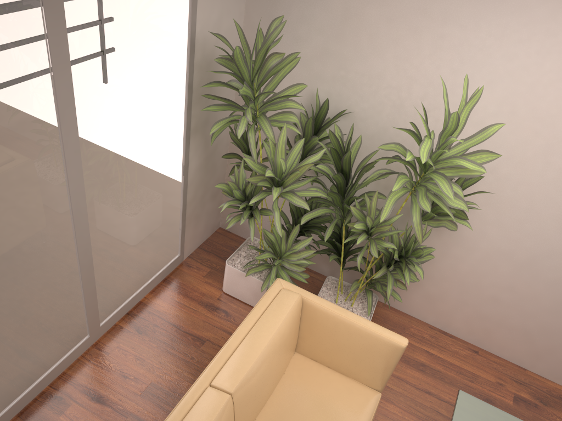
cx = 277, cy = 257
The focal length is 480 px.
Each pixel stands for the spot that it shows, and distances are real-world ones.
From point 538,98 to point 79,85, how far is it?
8.11ft

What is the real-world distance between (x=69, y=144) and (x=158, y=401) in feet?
5.46

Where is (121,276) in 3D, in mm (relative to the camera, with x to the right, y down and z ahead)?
(-1057, 125, 3272)

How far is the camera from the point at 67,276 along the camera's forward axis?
2.75 metres

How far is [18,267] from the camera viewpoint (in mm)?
2370

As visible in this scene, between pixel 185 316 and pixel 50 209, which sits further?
pixel 185 316

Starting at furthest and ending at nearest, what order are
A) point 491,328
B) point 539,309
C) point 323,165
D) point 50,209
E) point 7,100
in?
point 491,328 > point 539,309 > point 323,165 > point 50,209 > point 7,100

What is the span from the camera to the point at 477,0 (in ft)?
8.72

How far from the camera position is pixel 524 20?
2.61 metres

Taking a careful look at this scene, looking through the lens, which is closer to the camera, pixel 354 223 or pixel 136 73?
pixel 136 73

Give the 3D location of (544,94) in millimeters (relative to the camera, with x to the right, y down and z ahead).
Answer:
(1518, -928, 2757)

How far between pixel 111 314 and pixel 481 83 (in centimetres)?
281

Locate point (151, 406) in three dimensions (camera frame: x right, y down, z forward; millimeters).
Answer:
(-798, 941, 3057)

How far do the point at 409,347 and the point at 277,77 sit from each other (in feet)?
7.40

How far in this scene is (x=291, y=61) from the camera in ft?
8.77

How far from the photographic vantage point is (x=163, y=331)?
3509 mm

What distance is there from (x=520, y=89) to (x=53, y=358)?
3.20 m

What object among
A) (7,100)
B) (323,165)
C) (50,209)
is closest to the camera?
(7,100)

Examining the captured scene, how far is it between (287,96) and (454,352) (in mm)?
2398

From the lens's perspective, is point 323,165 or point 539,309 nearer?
point 323,165

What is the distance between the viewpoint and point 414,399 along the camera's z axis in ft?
11.3

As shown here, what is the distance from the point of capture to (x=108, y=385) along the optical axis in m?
3.12

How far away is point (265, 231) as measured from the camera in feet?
10.6
